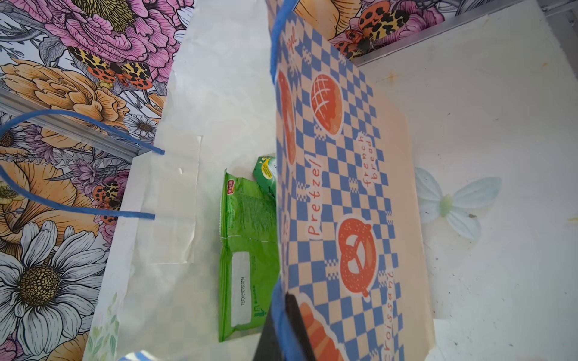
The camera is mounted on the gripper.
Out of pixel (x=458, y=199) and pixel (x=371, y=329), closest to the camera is pixel (x=371, y=329).
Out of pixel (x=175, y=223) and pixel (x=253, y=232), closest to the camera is pixel (x=175, y=223).
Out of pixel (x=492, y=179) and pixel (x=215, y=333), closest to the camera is pixel (x=215, y=333).
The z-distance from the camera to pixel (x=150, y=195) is 22 cm.
